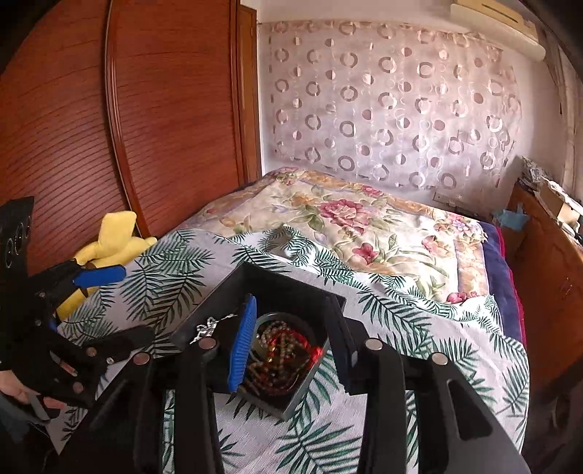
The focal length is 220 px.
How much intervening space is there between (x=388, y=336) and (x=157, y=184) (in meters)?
0.983

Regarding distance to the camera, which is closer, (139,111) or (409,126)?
(139,111)

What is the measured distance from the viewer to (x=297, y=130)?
6.368ft

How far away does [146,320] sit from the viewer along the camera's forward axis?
25.4 centimetres

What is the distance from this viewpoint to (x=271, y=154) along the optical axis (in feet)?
7.256

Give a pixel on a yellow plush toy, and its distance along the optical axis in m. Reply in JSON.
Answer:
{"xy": [113, 243], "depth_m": 0.495}

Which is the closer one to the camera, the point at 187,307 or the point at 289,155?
the point at 187,307

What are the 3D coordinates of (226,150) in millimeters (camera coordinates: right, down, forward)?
(-358, -535, 1135)

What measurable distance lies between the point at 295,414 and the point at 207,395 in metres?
0.169

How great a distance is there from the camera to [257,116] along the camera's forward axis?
195.7 cm

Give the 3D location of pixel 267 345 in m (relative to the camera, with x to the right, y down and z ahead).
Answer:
(-0.022, 0.098, 0.204)

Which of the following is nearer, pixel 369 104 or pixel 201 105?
pixel 201 105

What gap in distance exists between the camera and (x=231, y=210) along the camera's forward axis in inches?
38.07

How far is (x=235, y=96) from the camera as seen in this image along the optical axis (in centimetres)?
101.3

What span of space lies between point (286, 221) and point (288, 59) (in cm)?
169.1

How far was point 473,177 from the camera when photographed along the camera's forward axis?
1.344 metres

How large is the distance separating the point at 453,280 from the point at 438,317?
1.889 ft

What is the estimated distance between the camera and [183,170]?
0.929 metres
